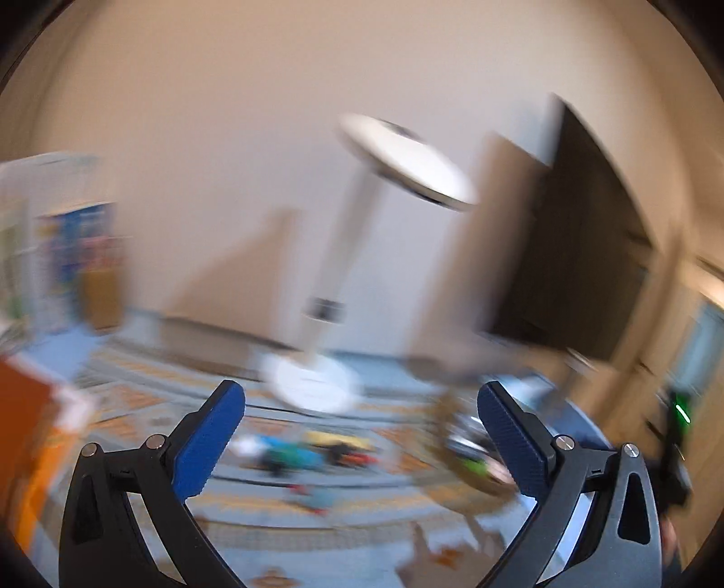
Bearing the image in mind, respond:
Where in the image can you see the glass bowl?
(475, 457)

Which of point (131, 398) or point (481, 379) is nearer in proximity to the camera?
point (131, 398)

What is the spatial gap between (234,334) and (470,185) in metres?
0.545

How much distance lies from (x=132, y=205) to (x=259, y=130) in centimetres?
26.8

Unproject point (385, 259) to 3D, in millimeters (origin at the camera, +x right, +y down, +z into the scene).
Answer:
(49, -79, 507)

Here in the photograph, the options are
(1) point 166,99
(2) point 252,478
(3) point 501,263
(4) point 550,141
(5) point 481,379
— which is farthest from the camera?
(5) point 481,379

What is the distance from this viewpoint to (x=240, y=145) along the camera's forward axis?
37.4cm

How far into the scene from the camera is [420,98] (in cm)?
39.6

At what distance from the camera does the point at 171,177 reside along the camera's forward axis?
36.1 cm

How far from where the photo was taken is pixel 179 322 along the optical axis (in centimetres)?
45.5

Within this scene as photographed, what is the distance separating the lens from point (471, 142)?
0.447 metres

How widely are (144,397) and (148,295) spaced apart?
0.234 meters

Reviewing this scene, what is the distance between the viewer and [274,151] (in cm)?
39.1

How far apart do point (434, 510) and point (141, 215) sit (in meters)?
0.654

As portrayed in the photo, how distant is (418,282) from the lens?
1.774 feet

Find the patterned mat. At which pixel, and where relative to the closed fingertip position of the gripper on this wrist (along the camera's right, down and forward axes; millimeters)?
(150,402), offset (-281, 100, 149)

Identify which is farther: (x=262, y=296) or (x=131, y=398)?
(x=262, y=296)

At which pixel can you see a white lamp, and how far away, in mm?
[312, 382], 440 mm

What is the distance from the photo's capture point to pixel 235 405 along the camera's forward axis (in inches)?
3.83

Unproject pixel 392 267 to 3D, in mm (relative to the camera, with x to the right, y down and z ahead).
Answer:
(64, -65, 517)
